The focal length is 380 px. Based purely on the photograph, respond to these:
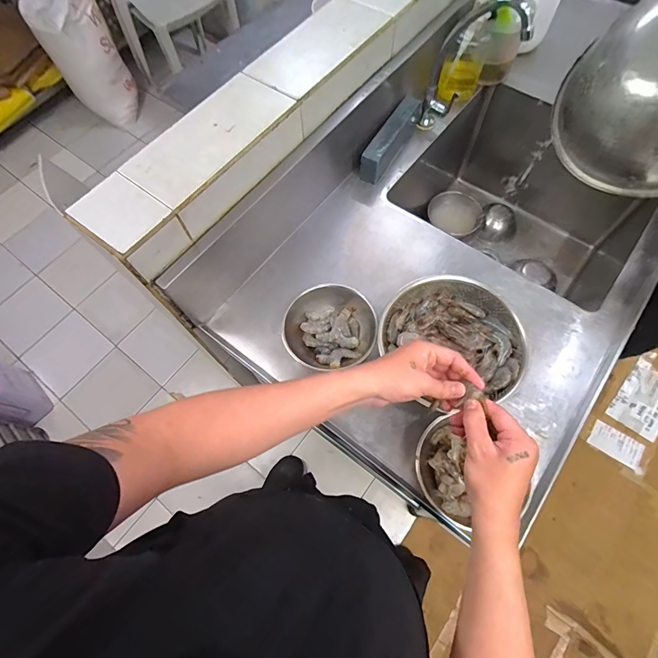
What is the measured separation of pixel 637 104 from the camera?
2.048 feet

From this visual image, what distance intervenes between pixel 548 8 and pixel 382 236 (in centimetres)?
80.9

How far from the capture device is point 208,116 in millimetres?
670

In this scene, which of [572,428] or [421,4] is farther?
[421,4]

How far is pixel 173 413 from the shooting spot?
416mm

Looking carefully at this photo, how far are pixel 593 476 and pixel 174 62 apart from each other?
9.653 ft

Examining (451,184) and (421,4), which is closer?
(421,4)

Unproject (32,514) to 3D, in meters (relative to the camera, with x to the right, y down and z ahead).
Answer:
(-0.189, 0.118, 0.244)

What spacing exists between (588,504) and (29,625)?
1719 mm

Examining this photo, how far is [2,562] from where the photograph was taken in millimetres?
205

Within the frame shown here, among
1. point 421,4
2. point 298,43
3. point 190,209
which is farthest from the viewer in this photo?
point 421,4

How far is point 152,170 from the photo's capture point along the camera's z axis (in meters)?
0.644

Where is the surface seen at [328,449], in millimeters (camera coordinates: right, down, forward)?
(-4, 488, 1546)

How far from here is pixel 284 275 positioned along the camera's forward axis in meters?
0.831

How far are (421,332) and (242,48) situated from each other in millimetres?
1323

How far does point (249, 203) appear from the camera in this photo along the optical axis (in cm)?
70.8

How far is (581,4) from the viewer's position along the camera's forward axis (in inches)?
41.24

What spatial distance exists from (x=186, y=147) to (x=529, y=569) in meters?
1.638

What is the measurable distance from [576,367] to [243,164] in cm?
71.9

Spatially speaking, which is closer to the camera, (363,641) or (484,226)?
(363,641)

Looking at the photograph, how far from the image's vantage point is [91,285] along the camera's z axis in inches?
79.18

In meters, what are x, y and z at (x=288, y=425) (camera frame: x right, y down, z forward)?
(-0.047, 0.113, 0.449)

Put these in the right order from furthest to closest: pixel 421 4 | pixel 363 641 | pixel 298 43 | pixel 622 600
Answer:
pixel 622 600 → pixel 421 4 → pixel 298 43 → pixel 363 641
